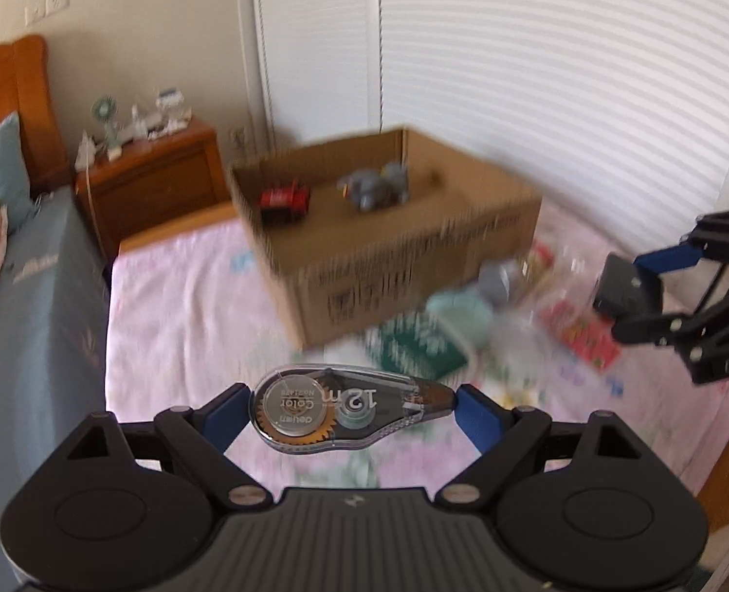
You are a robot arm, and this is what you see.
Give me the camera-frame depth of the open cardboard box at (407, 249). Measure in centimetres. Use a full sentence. The open cardboard box at (407, 249) sits 25.7 cm from the camera.
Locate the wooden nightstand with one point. (154, 181)
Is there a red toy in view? Yes.
